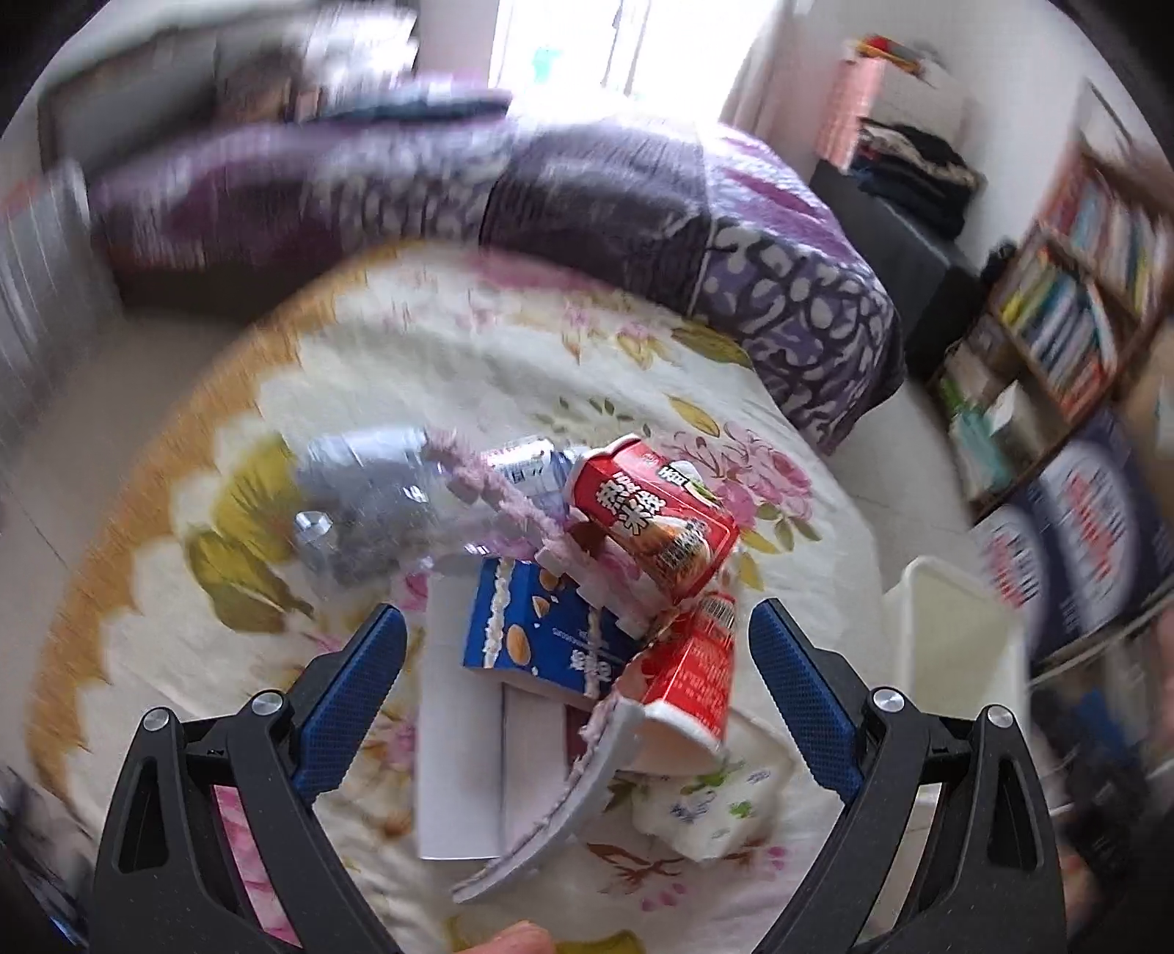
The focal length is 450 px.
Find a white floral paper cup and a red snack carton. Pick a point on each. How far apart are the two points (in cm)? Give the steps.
White floral paper cup: pixel (709, 812), depth ≈ 17.0 cm
Red snack carton: pixel (654, 518), depth ≈ 20.9 cm
Difference across the image ≈ 14.5 cm
Depth difference = 20.9 − 17.0 = 3.9 cm
Total distance = √(difference across the image² + depth difference²) = √(14.5² + 3.9²) = 15.0 cm
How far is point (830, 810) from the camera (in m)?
0.198
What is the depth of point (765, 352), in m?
0.495
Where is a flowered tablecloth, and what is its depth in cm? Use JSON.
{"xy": [456, 368], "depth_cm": 34.2}
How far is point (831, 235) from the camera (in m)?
0.531
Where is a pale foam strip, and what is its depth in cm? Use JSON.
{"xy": [558, 808], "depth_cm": 14.8}
